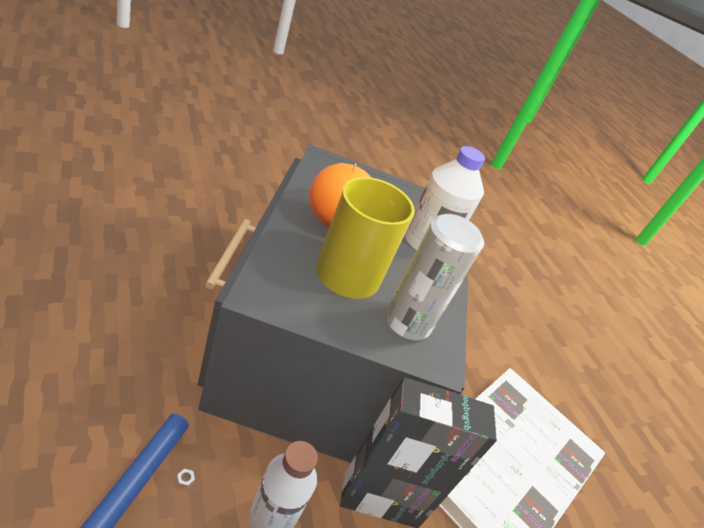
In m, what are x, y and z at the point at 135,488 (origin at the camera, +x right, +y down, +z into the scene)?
(-0.213, 0.221, 0.549)

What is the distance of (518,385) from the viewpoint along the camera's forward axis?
31.73 inches

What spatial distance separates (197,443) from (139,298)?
0.741 ft

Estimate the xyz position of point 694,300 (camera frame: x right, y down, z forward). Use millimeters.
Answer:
(730, 78, 1187)

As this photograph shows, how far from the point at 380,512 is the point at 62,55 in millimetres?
1067

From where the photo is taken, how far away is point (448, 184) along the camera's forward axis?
64.4 cm

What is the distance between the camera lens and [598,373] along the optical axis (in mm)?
919

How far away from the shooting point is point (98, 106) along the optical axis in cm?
104.3

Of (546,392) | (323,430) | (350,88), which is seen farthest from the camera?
(350,88)

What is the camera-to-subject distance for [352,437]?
632mm

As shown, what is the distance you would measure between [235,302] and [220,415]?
17.9cm

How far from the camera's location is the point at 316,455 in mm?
512

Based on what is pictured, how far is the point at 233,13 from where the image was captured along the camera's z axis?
157.2 cm

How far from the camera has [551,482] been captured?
2.295 feet

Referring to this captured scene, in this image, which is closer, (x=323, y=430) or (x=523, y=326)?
(x=323, y=430)

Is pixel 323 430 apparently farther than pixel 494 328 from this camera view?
No

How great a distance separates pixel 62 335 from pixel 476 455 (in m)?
0.498

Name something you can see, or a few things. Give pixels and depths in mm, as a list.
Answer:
- bottle (285, 487): 510 mm
- nut (185, 483): 580 mm
- box (417, 452): 535 mm
